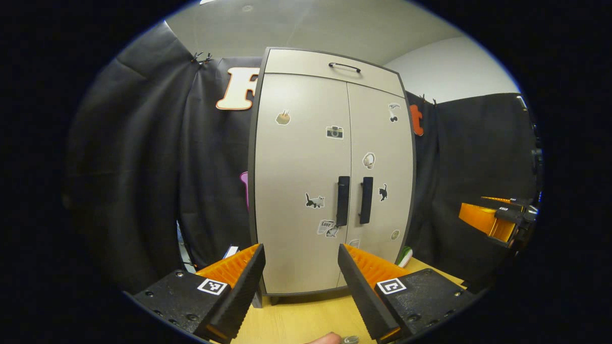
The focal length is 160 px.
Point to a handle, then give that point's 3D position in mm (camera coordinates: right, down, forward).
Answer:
(344,67), at (136, -409, 432)

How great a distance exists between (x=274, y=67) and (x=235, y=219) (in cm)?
78.7

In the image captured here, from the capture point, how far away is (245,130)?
0.730m

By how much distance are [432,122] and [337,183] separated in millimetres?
1265

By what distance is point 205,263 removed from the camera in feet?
2.111

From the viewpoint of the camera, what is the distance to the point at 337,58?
433mm

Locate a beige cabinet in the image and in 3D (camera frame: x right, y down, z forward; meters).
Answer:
[302, 158], at (-0.008, -0.039, 0.412)

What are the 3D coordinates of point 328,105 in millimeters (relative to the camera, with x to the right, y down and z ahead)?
(64, -216, 420)

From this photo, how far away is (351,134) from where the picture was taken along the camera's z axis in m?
0.436

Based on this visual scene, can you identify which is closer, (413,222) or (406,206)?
(406,206)

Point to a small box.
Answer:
[230, 251]

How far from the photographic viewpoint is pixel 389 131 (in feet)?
1.503

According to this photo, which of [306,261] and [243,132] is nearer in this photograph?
[306,261]

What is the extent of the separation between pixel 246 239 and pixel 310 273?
0.477 m

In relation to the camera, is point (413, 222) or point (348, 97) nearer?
point (348, 97)

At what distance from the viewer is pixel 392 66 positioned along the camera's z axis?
1.505 m

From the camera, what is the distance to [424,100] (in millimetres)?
1011

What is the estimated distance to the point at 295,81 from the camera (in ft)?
1.324

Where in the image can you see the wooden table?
[302,320]

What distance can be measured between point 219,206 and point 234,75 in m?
0.813

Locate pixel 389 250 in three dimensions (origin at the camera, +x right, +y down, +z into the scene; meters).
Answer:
(0.322, 0.335, 0.485)
